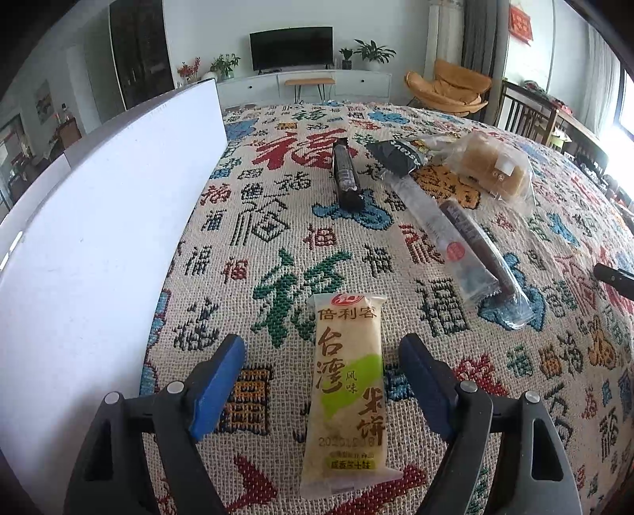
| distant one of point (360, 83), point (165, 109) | Point (360, 83) |
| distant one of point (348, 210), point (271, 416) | Point (348, 210) |
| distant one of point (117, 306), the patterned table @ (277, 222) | The patterned table @ (277, 222) |
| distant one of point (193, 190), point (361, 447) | Point (193, 190) |
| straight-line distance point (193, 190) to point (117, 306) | 13.3 centimeters |
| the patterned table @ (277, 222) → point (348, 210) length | 5.4 centimeters |
